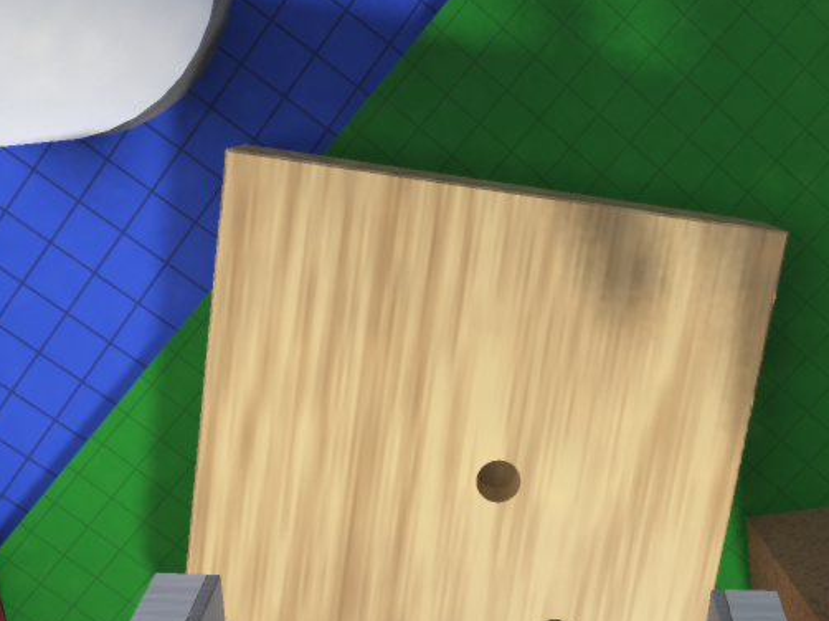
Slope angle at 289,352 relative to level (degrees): 0
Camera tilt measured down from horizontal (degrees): 79
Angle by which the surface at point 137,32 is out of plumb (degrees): 0
